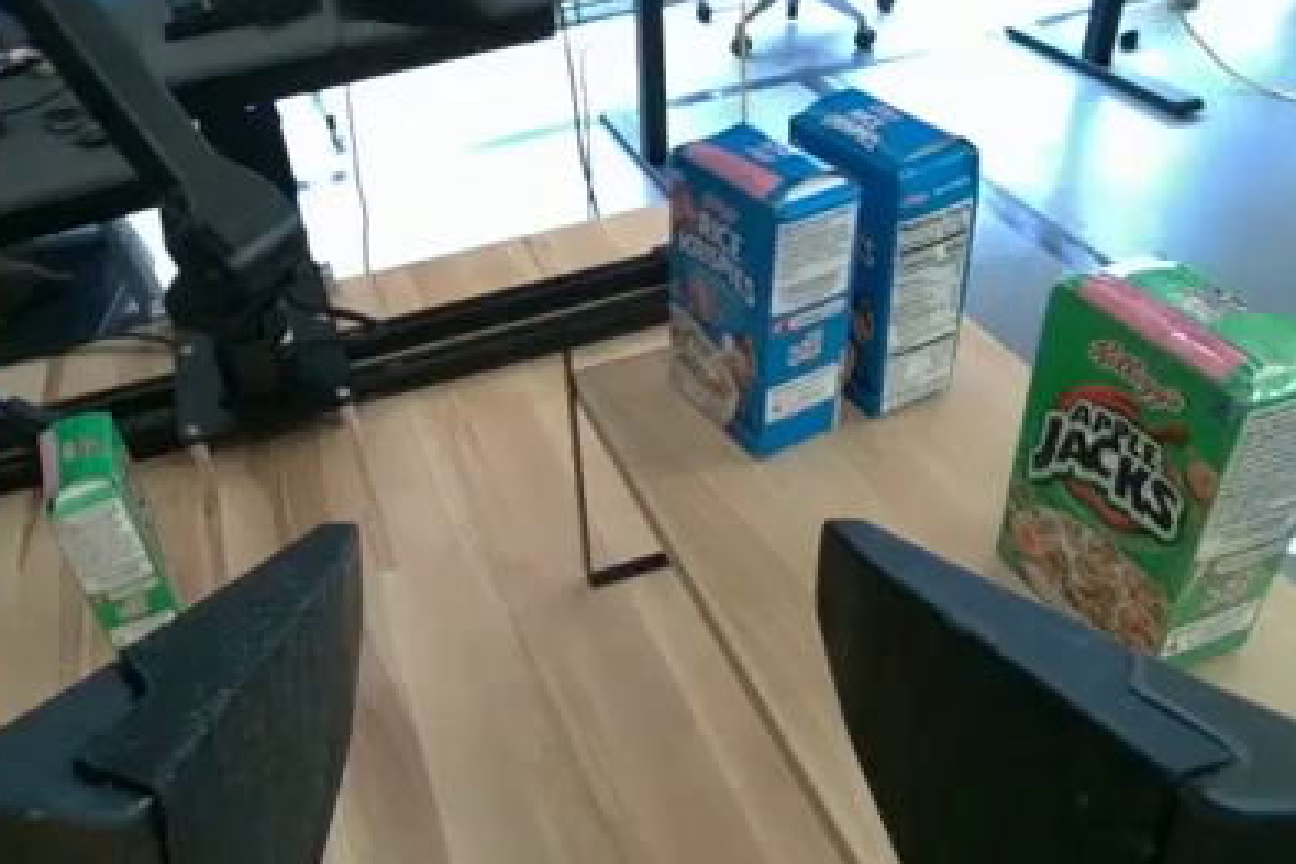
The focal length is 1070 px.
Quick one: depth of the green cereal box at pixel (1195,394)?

29.7 centimetres

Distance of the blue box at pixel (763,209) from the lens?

40.3 centimetres

